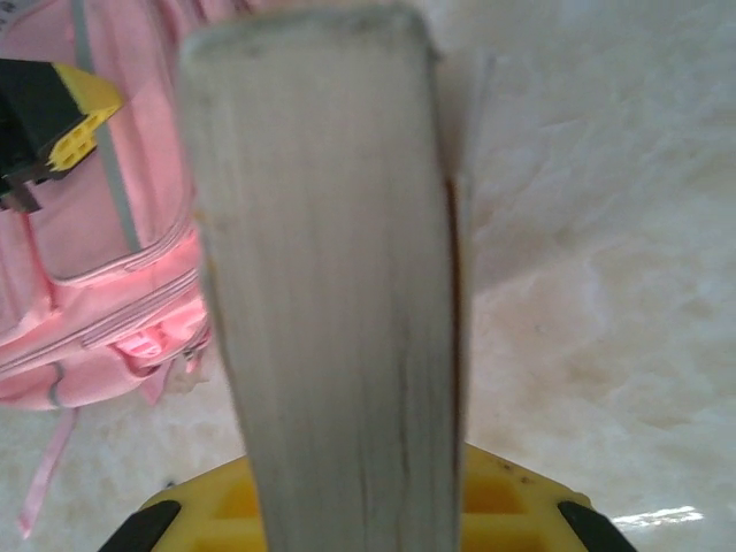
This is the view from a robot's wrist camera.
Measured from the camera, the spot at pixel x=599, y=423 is 26.0 cm away.
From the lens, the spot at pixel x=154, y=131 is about 30.6 cm away.
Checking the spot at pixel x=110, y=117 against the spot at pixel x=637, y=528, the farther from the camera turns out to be the spot at pixel x=110, y=117.
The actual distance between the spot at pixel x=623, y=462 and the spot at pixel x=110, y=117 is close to 38.6 cm.
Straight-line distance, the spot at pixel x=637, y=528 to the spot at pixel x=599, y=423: 5.9 cm.
